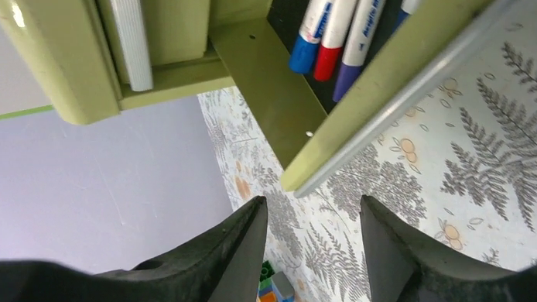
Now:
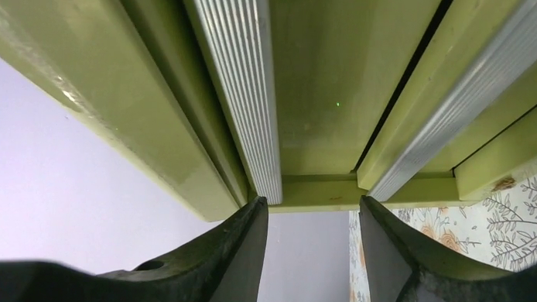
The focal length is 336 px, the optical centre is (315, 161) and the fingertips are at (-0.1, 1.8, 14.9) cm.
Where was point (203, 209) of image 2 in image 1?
[86, 108]
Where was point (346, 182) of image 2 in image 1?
[204, 64]
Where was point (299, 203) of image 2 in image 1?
[168, 86]
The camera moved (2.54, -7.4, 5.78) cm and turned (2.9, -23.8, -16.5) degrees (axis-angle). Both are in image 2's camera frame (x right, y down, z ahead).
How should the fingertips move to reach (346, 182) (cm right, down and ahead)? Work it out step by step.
Same point in image 1: (204, 64)
Lens distortion: small
With the camera's turn undone = (204, 64) rotated by (-2.9, 23.8, 16.5) degrees = (374, 78)
Parallax in y = 78 - 182 = -104 px
Pixels from centre = 78 - 161 = -83 px
Depth = (focal length × move down - pixels from centre × move ahead) / parallax = (336 × (-7.4) - (-83) × 5.78) / (-104) = (-2486.4 - (-479.74)) / (-104) = -2006.66 / (-104) = 19.3 cm
Right of the camera = (x - centre x) × depth / focal length = (346 - 315) × 19.3 / 336 = 1.8 cm
Down from the camera = (y - centre y) × depth / focal length = (182 - 161) × 19.3 / 336 = 1.2 cm
From the fingertips = (right, down, depth) - fingertips = (1.8, 1.2, 19.3) - (-0.1, 1.8, 14.9) = (1.9, -0.6, 4.4) cm
Is that point where the fingertips would close? no
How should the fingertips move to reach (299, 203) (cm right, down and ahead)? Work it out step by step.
Same point in image 1: (168, 86)
Lens distortion: small
With the camera's turn undone = (168, 86) rotated by (-2.9, 23.8, 16.5) degrees = (337, 92)
Parallax in y = 92 - 203 = -111 px
Pixels from centre = 92 - 161 = -69 px
Depth = (focal length × move down - pixels from centre × move ahead) / parallax = (336 × (-7.4) - (-69) × 5.78) / (-111) = (-2486.4 - (-398.82)) / (-111) = -2087.58 / (-111) = 18.8 cm
Right of the camera = (x - centre x) × depth / focal length = (299 - 315) × 18.8 / 336 = -0.9 cm
Down from the camera = (y - centre y) × depth / focal length = (203 - 161) × 18.8 / 336 = 2.4 cm
From the fingertips = (right, down, depth) - fingertips = (-0.9, 2.4, 18.8) - (-0.1, 1.8, 14.9) = (-0.8, 0.6, 3.9) cm
Is that point where the fingertips would close? no
